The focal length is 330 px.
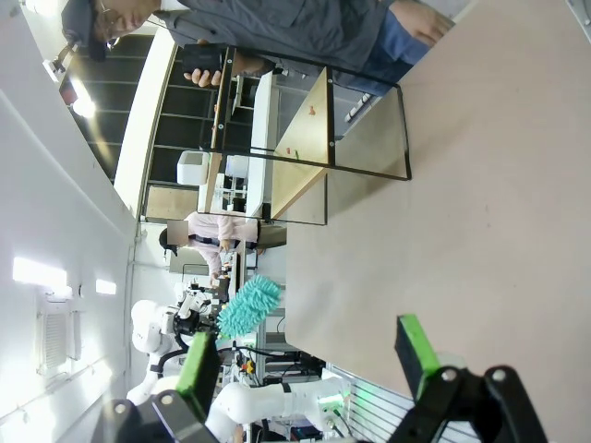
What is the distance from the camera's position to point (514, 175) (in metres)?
0.346

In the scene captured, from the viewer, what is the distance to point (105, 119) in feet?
17.001

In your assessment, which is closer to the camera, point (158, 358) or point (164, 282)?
point (158, 358)

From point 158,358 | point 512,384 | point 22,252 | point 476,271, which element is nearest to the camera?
point 512,384

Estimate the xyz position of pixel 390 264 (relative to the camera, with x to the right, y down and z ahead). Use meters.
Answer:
(0.179, 0.068, 0.613)

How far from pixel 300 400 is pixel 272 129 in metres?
1.643

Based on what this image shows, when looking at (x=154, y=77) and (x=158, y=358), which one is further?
(x=154, y=77)

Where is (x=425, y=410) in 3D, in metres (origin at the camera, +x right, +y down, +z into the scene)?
(0.039, 0.055, 0.084)

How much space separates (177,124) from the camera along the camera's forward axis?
5969 mm

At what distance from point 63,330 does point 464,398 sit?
143.44 inches

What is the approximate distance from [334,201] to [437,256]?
0.440 metres

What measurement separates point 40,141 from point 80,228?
1310mm

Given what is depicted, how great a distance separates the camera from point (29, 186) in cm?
206.4

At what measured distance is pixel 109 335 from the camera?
4.112 m

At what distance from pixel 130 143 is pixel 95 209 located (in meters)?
2.235

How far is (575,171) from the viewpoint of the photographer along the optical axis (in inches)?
10.21

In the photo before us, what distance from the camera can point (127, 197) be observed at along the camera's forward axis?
17.439 ft

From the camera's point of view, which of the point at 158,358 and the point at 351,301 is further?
the point at 158,358

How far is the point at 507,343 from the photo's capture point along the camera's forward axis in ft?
1.091

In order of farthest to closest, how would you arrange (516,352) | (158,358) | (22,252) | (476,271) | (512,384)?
(22,252)
(158,358)
(476,271)
(516,352)
(512,384)

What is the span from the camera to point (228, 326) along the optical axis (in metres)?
0.929

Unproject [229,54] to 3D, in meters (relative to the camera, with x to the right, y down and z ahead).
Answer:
(-0.112, -0.293, 0.503)

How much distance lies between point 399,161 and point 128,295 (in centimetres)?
577.2
